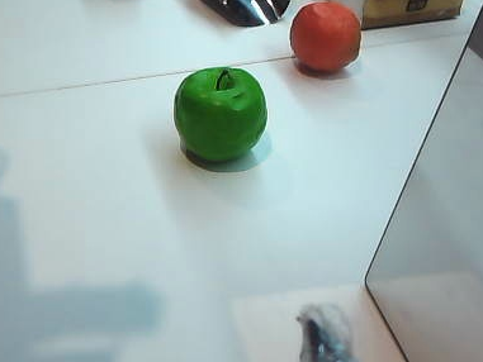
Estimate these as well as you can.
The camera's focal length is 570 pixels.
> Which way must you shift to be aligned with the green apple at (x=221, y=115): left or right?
right
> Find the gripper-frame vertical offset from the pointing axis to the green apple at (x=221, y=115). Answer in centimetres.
16.3 down
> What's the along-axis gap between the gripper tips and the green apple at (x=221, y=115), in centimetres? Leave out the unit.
32.5
